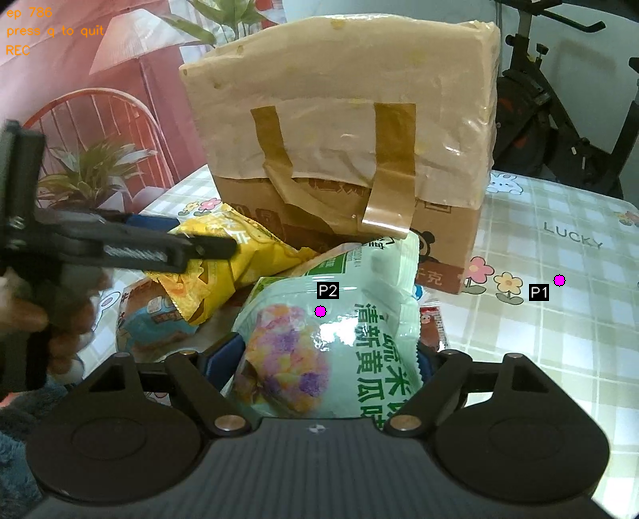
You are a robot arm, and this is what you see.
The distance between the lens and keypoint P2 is 12 centimeters.
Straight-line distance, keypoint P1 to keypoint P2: 27 centimeters.
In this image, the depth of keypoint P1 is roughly 23 centimeters.
